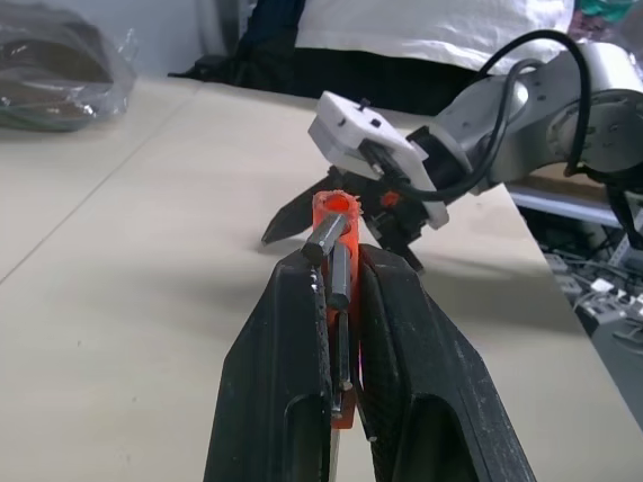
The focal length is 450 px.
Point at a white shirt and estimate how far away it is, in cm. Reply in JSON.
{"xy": [447, 8], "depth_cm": 58.8}
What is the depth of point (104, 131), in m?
0.498
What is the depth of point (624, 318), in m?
1.143
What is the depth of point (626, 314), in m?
1.155
